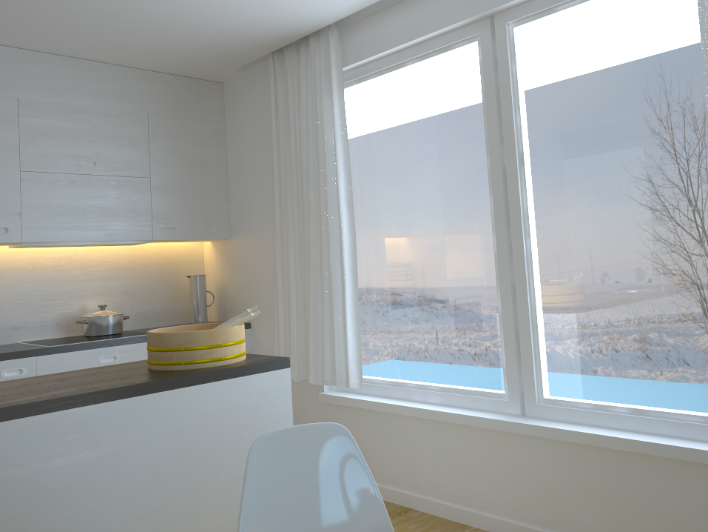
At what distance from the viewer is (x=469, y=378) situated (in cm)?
336

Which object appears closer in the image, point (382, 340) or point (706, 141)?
point (706, 141)

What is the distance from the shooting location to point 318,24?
147 inches

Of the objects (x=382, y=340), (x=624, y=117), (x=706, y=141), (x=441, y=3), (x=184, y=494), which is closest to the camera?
(x=184, y=494)

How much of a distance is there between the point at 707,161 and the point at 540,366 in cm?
114

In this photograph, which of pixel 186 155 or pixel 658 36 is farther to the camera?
pixel 186 155

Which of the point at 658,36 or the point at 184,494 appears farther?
the point at 658,36

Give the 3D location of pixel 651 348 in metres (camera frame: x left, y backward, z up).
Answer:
(-1.21, -2.67, -0.33)

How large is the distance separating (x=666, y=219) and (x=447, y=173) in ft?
3.74

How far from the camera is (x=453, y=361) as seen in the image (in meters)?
3.42

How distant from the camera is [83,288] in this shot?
442 cm

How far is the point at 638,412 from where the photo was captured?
2714mm

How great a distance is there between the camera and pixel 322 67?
3838 mm

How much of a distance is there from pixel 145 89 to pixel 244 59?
2.31 ft

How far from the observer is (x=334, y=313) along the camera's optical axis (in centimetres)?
379

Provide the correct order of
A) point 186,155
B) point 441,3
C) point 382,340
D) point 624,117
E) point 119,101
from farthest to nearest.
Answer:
point 186,155, point 119,101, point 382,340, point 441,3, point 624,117

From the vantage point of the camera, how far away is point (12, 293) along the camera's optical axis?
13.5ft

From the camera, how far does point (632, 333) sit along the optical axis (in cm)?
273

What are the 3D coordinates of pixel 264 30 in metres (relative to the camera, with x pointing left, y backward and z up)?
(0.53, -3.77, 1.38)

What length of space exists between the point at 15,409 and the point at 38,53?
275 cm

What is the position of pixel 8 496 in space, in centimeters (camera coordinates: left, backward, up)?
(97, -191, -65)

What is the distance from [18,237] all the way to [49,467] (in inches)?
87.4

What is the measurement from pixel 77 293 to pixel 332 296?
5.96 ft
